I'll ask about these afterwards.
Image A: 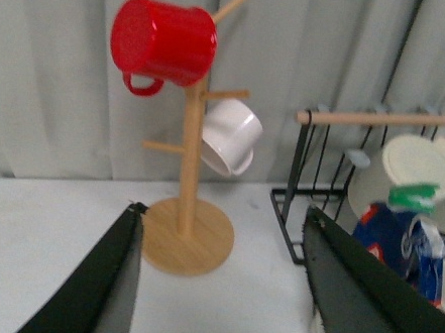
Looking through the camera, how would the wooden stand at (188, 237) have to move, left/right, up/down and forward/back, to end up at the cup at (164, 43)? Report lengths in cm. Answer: left 2.5 centimeters, up 20.7 centimeters and back 17.7 centimeters
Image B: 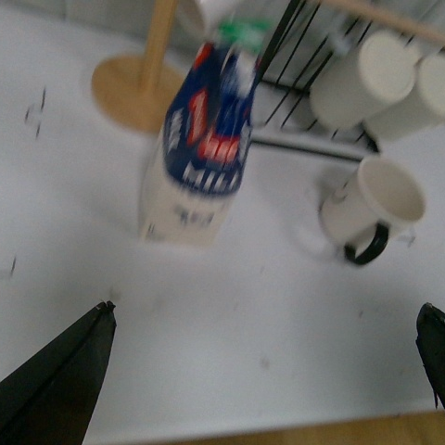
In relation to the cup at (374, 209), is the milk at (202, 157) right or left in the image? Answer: left
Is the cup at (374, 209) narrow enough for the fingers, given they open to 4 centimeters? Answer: no
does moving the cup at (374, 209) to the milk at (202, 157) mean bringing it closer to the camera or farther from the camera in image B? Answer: closer
